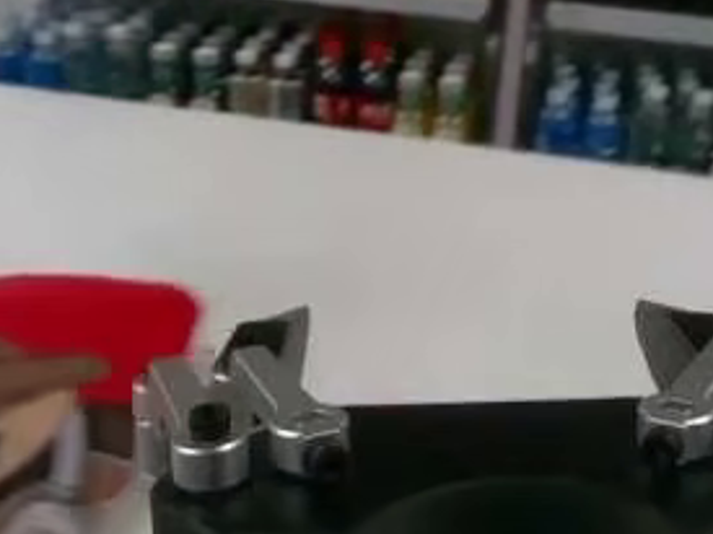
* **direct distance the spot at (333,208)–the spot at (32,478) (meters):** 0.268
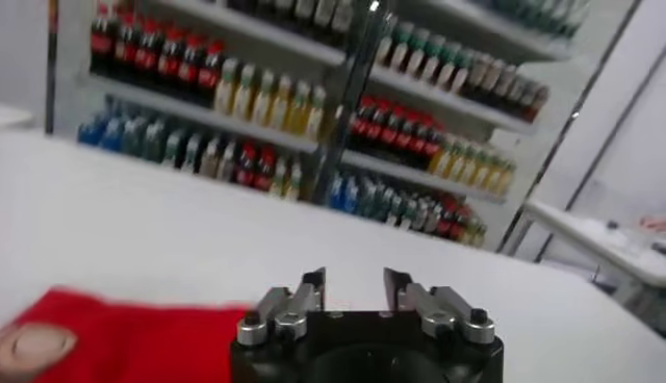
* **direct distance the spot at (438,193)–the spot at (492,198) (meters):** 0.275
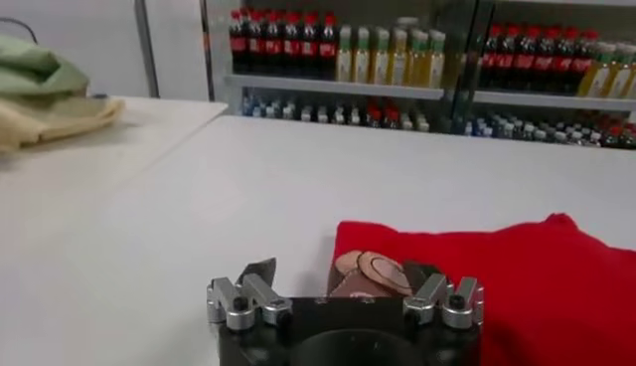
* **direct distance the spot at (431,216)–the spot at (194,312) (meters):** 0.247
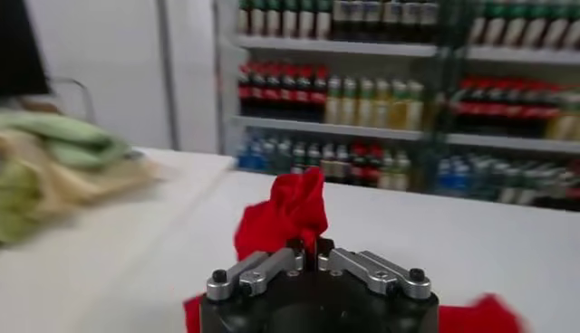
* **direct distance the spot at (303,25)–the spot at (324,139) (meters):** 0.608
